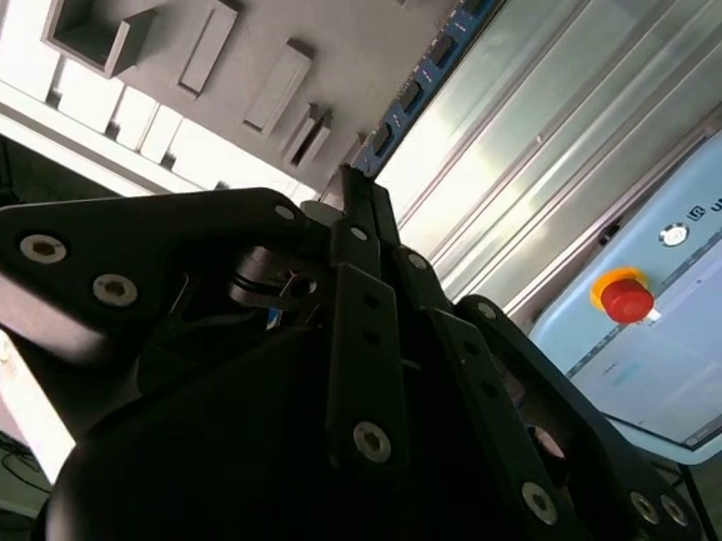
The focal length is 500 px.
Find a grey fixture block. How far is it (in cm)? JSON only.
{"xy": [219, 19], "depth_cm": 26.9}
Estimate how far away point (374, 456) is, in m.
0.064
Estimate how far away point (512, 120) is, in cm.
31.0
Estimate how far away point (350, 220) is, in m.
0.129
